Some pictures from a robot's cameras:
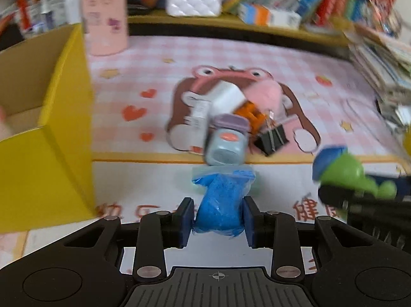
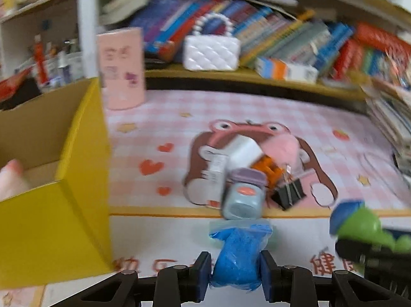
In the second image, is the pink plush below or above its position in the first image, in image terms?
Below
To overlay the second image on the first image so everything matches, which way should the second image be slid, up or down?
Up
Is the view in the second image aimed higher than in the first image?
Yes
